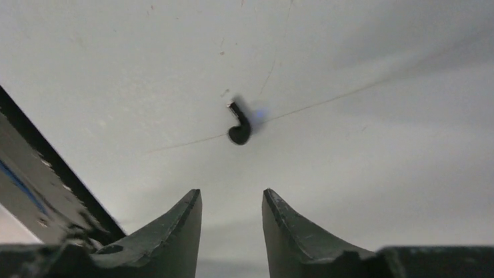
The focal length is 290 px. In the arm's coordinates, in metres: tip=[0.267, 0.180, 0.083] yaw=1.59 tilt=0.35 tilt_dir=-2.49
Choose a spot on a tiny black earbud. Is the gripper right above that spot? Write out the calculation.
Tiny black earbud: pixel (241, 131)
Going straight down, the gripper lands at: (253, 129)
Offset right in the image ≈ -0.008 m
Offset up in the image ≈ -0.001 m
Image right, in the arm's axes = (cos(yaw), sin(yaw)) = (cos(1.59), sin(1.59)) = (-0.019, 1.000)
Image up, in the arm's axes = (-sin(yaw), cos(yaw)) = (-1.000, -0.019)
Move = offset right × image right + offset up × image up = -0.008 × (-0.019, 1.000) + (-0.001) × (-1.000, -0.019) = (0.001, -0.008) m
Target = tip + move = (0.267, 0.180) + (0.001, -0.008) = (0.268, 0.172) m
Distance to move = √(0.001² + (-0.008)²) = 0.008 m
Lined up (within 0.02 m)? 0.008 < 0.02, so yes
